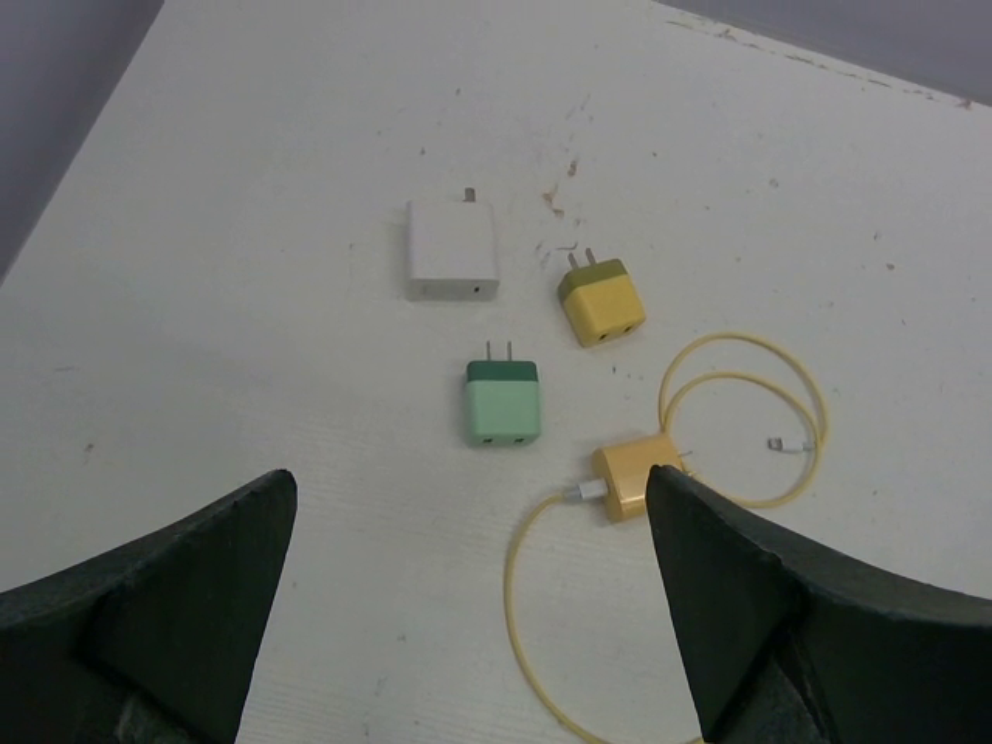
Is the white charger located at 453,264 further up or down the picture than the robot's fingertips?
The white charger located at 453,264 is further up in the picture.
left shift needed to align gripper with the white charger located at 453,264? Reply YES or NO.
YES
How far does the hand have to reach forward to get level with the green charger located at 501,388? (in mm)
Around 140 mm forward.
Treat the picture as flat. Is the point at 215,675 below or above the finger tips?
The point at 215,675 appears below the finger tips in the picture.
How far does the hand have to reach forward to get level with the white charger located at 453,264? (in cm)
20.9 cm along the approach axis.
